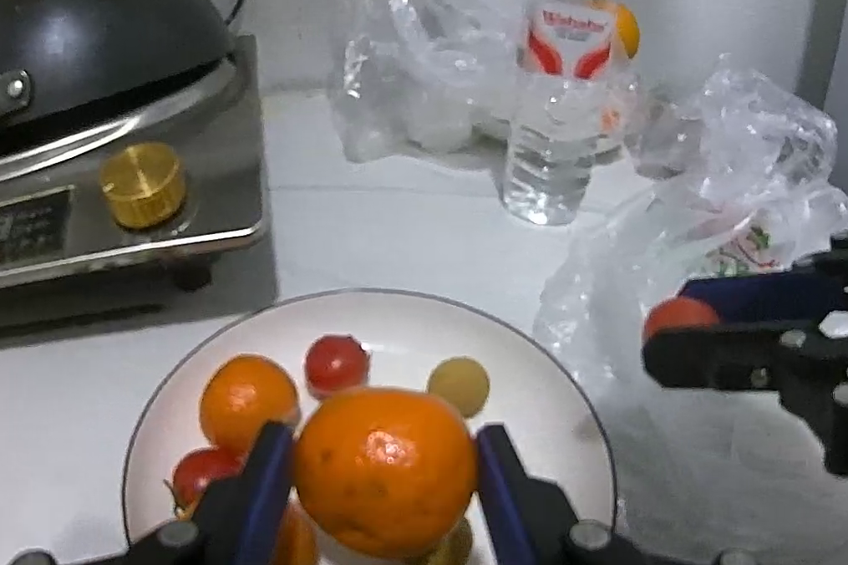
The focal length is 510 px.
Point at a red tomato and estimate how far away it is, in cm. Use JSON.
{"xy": [334, 363], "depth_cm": 20.8}
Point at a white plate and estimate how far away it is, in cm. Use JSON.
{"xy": [408, 333], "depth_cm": 23.4}
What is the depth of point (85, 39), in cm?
27.7
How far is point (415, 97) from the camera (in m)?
0.38
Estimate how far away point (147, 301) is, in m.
0.27
